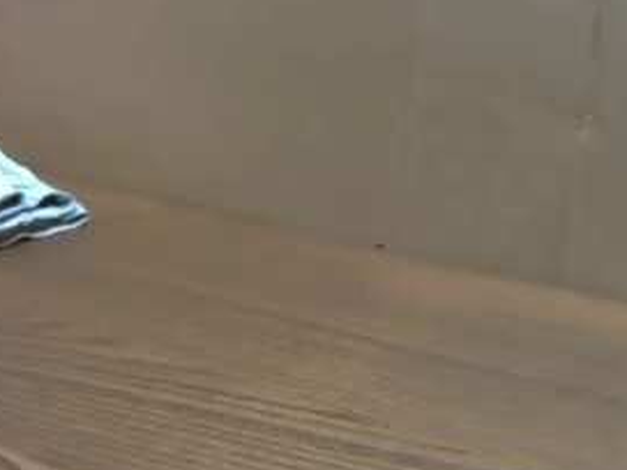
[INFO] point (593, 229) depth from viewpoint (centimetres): 60.0
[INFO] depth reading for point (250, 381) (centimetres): 48.2
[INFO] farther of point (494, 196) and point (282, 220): point (282, 220)
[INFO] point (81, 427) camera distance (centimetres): 43.6
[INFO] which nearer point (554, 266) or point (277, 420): point (277, 420)
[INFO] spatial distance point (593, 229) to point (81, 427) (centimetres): 41.5
